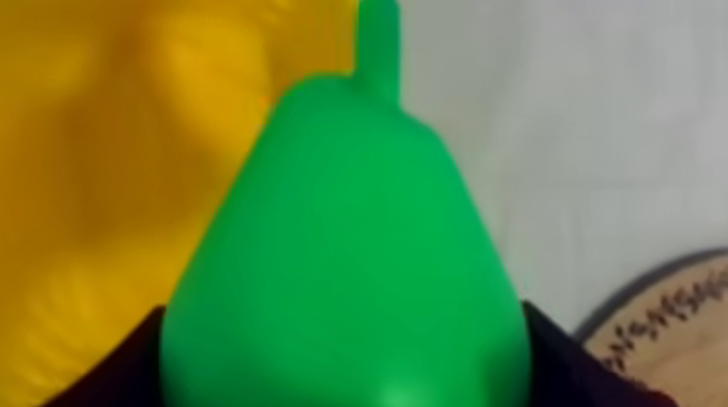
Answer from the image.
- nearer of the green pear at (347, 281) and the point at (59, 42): green pear at (347, 281)
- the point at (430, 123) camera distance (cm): 38.8
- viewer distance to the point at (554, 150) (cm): 39.7
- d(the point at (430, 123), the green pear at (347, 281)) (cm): 29.5
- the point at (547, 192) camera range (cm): 39.6
